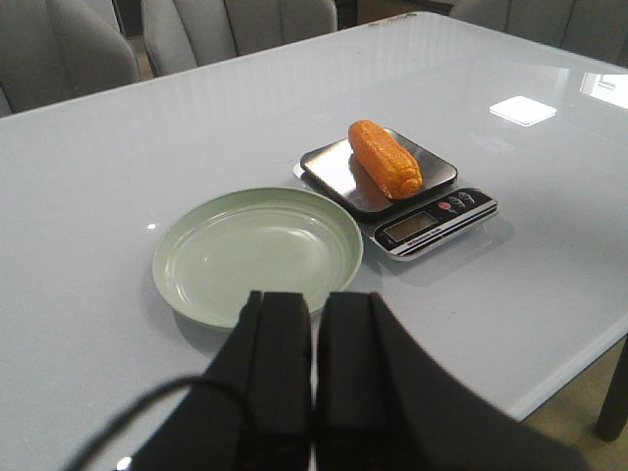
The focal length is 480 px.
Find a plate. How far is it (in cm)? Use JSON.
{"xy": [265, 239], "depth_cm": 49.8}
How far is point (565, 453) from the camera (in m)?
0.060
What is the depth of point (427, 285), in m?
0.448
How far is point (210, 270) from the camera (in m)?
0.462
